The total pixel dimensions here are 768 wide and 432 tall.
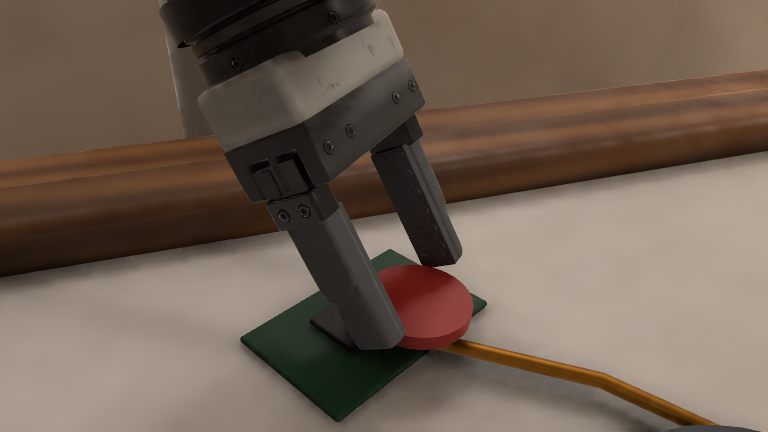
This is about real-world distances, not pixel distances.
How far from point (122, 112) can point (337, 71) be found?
4.683 feet

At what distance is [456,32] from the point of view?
1.627 metres

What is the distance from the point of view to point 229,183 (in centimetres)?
31.4

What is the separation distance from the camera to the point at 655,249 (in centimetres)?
30.7

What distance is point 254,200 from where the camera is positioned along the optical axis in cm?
20.5

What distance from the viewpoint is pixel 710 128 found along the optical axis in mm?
385

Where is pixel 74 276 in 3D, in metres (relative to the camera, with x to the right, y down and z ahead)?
(-0.146, 0.029, 0.286)

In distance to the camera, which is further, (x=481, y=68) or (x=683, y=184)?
(x=481, y=68)

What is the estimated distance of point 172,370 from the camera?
235 mm

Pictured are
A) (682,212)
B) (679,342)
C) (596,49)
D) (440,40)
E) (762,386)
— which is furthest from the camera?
(596,49)

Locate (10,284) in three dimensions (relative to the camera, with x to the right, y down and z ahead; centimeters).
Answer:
(-17.3, 3.2, 28.1)

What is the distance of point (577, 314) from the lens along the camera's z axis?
26.4 cm

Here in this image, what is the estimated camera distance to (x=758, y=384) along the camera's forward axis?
9.06 inches

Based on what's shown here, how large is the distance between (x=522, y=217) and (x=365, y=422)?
16.1cm

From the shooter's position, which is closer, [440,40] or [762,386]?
[762,386]

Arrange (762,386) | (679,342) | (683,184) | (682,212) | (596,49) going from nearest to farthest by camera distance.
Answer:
(762,386) < (679,342) < (682,212) < (683,184) < (596,49)

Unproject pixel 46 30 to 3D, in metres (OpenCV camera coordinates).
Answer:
(-0.740, -0.406, 1.327)

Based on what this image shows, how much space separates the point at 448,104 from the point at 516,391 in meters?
1.558

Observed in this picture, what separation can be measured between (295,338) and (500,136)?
188 millimetres

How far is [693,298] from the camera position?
27.4 centimetres

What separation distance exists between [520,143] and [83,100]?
52.90 inches

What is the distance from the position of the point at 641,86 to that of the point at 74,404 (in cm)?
50.6

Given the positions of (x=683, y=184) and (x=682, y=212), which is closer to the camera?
(x=682, y=212)
